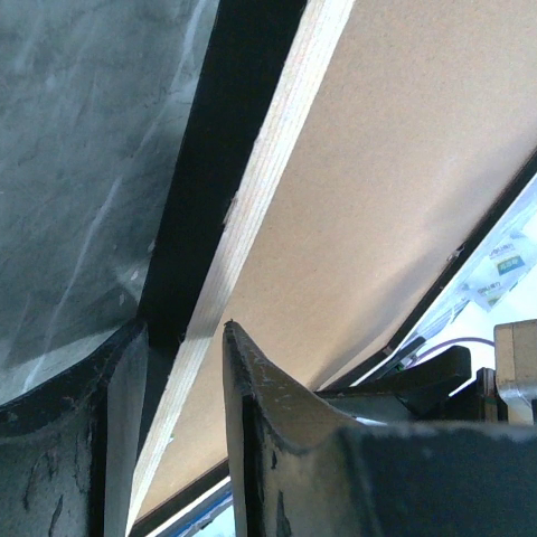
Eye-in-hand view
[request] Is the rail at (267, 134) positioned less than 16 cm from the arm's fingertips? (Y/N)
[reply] Y.
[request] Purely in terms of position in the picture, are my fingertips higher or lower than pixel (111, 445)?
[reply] Higher.
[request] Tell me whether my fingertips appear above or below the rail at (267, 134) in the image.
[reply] Below.
